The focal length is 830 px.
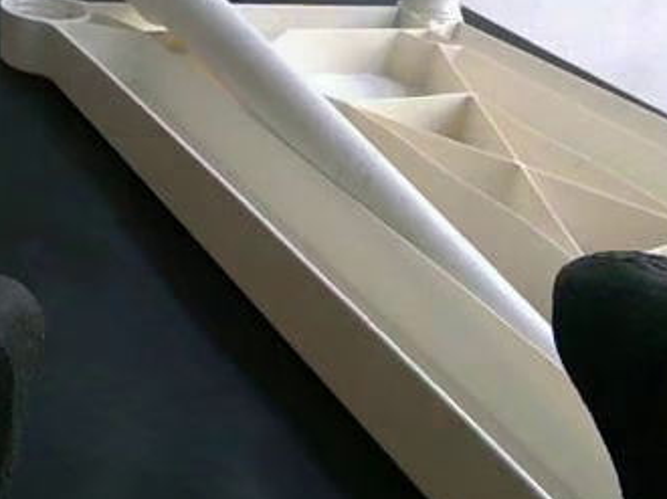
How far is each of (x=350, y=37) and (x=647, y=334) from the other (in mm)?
544

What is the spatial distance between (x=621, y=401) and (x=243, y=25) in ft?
1.194

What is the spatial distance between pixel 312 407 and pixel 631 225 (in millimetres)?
190

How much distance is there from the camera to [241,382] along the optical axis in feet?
0.975

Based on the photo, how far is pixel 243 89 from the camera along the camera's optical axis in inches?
15.71

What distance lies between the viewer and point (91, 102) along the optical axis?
0.418m

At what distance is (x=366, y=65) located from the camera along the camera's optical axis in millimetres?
629

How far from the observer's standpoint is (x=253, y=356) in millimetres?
309

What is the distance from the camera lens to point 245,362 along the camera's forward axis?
12.04 inches

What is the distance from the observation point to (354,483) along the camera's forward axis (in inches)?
10.69

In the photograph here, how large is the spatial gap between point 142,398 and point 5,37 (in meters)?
0.287

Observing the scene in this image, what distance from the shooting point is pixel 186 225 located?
1.152 feet

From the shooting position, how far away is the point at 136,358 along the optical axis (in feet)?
0.968

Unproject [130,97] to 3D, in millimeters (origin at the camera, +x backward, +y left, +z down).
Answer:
(-388, 99, -74)

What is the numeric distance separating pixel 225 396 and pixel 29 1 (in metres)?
0.318

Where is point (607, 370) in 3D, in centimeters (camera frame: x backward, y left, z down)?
(-9.3, -2.9, 1.3)

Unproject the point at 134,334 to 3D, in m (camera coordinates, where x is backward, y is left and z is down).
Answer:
(-0.305, 0.076, 0.032)
